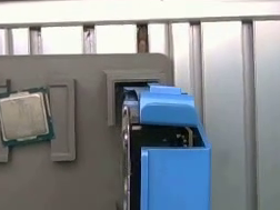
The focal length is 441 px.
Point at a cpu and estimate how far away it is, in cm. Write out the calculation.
Pixel: (22, 116)
Opposite edges: (20, 91), (28, 143)
Apparent span = √((28 - 20)² + (143 - 91)²) = 53 px
Real span ≈ 3.7 cm
Distance from the camera = focal length × real span / apparent span = 441 × 3.7 / 53 = 30.8 cm
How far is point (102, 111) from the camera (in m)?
0.322
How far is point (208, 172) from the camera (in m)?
0.124
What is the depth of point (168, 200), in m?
0.123
